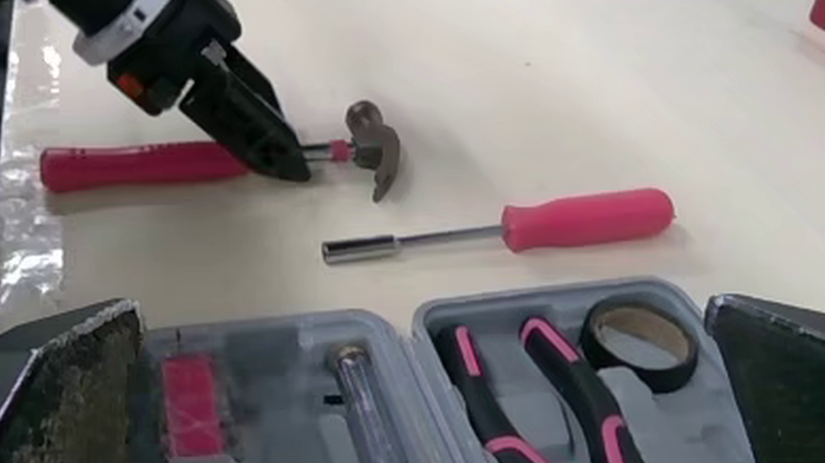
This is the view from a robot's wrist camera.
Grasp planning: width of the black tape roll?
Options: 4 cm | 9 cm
4 cm

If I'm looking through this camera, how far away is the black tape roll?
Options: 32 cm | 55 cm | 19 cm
32 cm

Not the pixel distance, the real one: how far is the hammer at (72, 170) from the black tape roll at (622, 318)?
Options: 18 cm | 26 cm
26 cm

